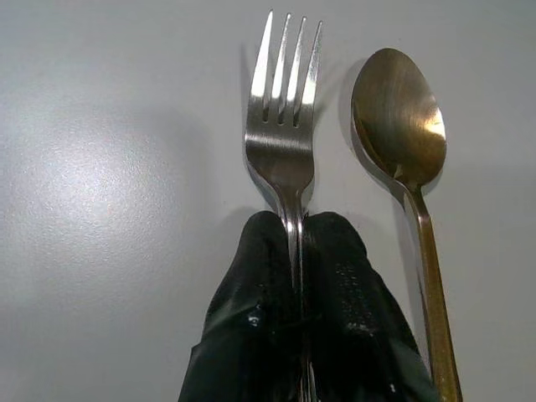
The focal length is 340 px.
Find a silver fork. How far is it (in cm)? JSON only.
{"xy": [278, 138], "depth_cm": 10.8}
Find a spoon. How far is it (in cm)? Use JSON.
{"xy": [397, 113], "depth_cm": 12.7}
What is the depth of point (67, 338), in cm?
8.8
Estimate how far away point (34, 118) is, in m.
0.100
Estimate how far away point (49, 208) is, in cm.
9.5
